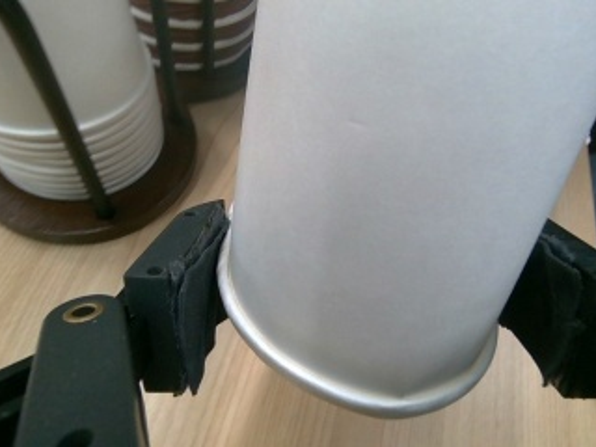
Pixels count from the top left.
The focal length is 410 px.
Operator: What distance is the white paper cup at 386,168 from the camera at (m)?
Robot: 0.052 m
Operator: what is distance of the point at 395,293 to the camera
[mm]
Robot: 60 mm
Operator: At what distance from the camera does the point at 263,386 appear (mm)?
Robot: 172 mm
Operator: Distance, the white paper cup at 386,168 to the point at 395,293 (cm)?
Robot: 2.0 cm
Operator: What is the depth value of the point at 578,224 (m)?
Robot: 0.244 m
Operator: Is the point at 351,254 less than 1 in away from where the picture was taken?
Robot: No
